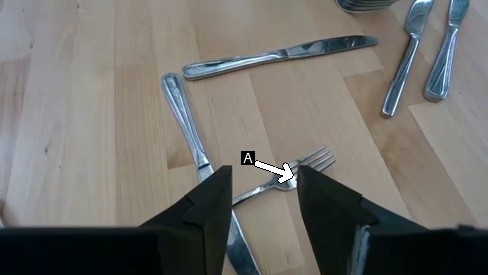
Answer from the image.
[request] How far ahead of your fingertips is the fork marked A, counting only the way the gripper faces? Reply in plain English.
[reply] 9 centimeters or so.
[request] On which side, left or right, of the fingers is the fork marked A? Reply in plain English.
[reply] Right.
